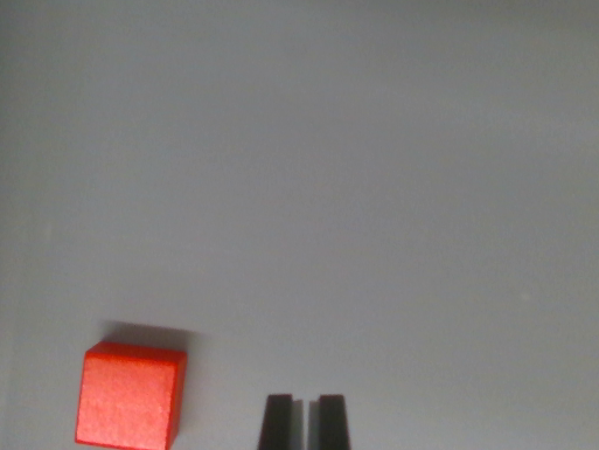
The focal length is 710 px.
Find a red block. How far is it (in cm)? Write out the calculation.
Position in the image: (131, 385)
Endpoints: (81, 391), (180, 403)
Apparent size = √((180 − 81)² + (403 − 391)²) = 100 px
Physical size ≈ 4.6 cm
Distance = focal length × physical size ÷ apparent size = 710 × 4.6 ÷ 100 = 32.7 cm
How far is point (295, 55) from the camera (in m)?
0.347
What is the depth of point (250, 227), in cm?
35.0
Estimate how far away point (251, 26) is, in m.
0.348
